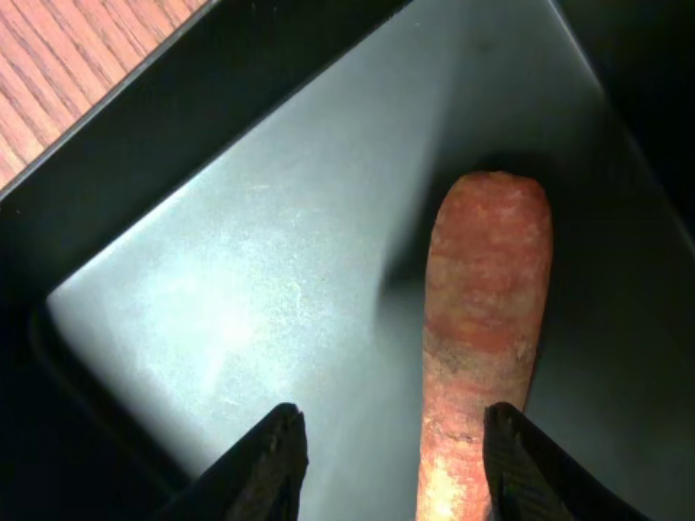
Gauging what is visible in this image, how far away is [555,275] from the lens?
117mm

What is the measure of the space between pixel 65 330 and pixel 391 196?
104mm

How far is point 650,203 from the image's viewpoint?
0.108m

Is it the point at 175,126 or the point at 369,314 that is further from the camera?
the point at 369,314

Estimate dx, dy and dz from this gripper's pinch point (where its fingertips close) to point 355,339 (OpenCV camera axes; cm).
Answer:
(-0.5, -1.2, 3.6)

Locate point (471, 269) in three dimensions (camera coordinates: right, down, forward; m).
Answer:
(0.026, 0.002, 0.096)

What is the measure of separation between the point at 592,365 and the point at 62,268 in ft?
0.484

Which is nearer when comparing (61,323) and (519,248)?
(519,248)

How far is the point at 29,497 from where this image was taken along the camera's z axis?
0.125 m

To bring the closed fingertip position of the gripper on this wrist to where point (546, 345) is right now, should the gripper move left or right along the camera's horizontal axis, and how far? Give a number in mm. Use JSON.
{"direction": "right", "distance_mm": 46}

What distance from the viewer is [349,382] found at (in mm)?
135

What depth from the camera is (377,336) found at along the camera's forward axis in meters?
0.129

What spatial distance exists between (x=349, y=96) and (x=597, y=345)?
9.1 cm

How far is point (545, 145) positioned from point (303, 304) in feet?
0.244

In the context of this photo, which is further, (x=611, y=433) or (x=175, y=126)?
(x=611, y=433)

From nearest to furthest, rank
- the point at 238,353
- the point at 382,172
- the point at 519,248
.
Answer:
the point at 519,248 < the point at 382,172 < the point at 238,353

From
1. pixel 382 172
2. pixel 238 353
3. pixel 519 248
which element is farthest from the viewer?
pixel 238 353

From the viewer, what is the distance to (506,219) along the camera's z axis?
0.092 meters

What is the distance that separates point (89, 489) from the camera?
0.451 feet

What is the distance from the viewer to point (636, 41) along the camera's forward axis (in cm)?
8.7

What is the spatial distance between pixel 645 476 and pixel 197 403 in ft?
0.437

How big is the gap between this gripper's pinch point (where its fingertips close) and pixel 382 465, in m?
0.054

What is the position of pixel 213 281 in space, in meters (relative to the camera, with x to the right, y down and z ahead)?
(-0.036, 0.006, 0.133)

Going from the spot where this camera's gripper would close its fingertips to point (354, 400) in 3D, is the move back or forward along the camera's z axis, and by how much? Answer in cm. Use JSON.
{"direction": "forward", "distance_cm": 4.1}

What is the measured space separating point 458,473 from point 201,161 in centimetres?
10.1

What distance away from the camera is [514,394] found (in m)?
0.104

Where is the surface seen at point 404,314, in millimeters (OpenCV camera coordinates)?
(16, 15, 126)
